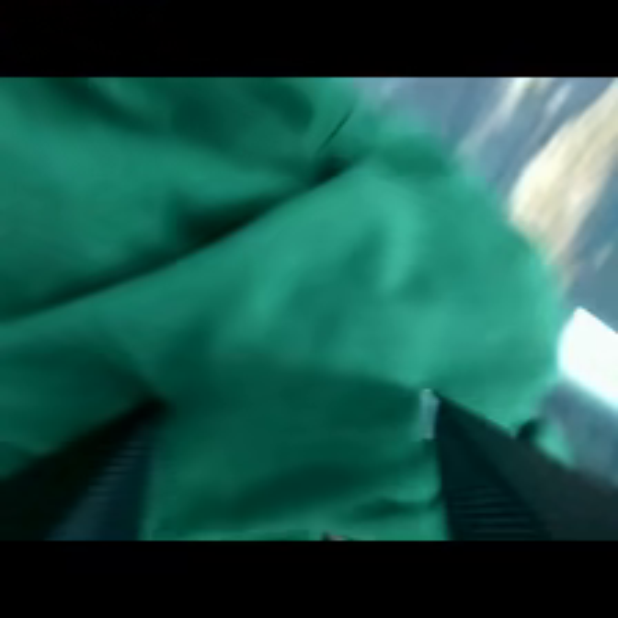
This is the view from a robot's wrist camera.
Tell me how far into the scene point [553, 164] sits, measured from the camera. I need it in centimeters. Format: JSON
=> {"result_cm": 31.2}
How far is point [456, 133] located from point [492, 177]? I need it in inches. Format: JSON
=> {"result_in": 1.2}
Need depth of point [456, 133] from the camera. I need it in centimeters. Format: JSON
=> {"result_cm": 28.5}
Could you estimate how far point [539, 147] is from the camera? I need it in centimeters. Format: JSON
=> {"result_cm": 30.7}
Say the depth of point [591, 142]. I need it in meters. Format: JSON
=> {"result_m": 0.318}
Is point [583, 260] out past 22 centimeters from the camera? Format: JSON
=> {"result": true}
